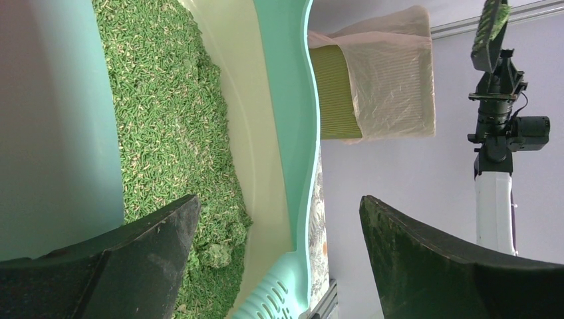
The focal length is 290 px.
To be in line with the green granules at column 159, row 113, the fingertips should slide 13.2 centimeters left.
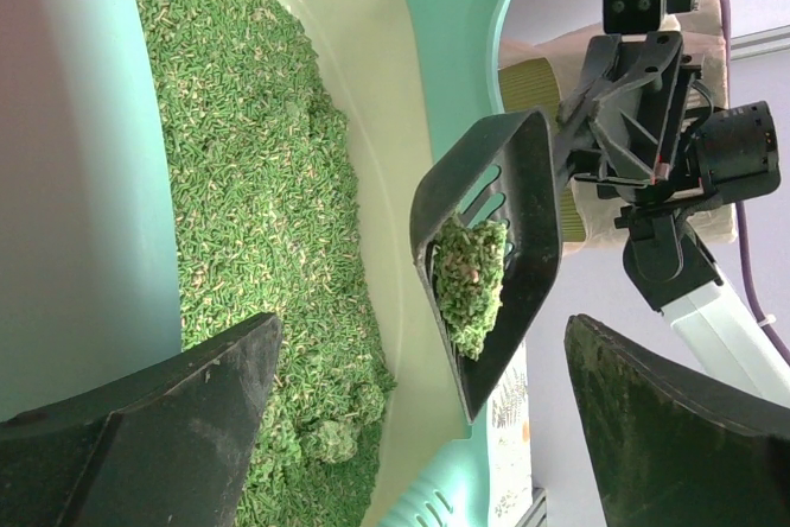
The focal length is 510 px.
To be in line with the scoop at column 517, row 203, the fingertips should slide 4.5 centimeters right.
